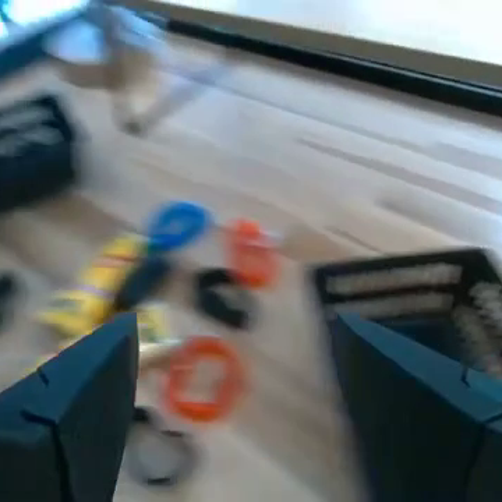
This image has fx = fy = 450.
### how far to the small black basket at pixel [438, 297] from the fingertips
about 9.1 inches

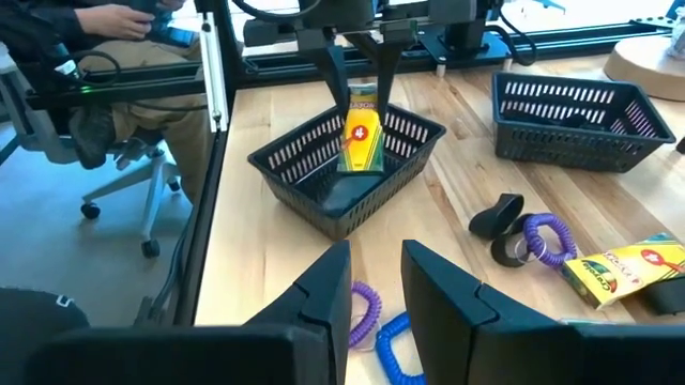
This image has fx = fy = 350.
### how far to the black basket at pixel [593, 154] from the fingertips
about 13.1 inches

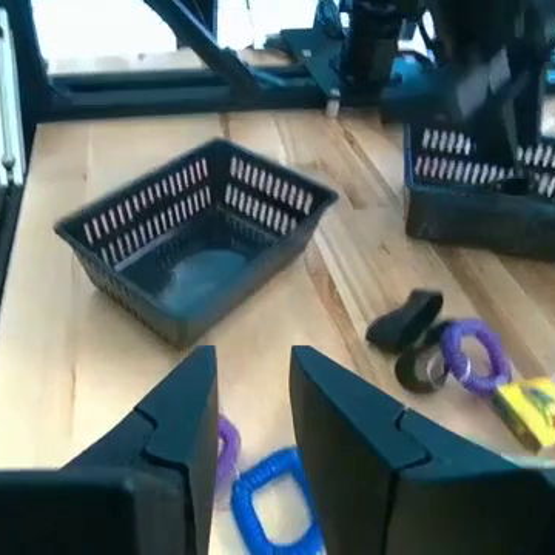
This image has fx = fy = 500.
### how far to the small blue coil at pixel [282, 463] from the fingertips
about 6.3 inches

